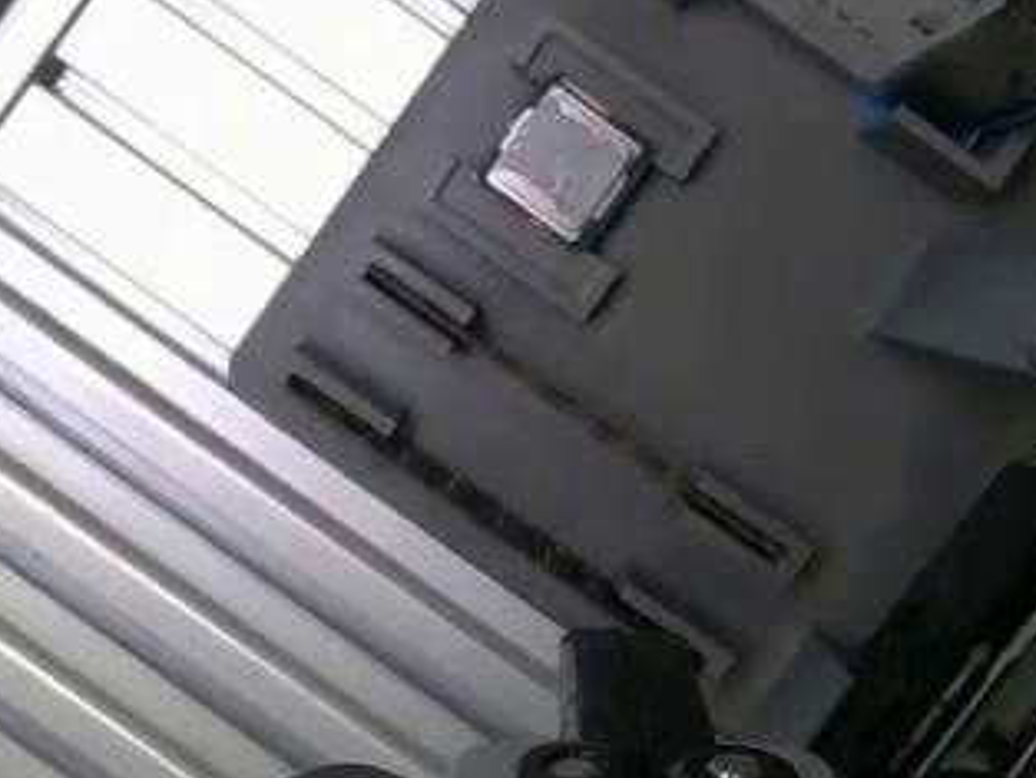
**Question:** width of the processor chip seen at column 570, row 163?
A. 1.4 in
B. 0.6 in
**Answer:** A

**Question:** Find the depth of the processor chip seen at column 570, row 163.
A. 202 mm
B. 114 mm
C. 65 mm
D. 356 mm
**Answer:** D

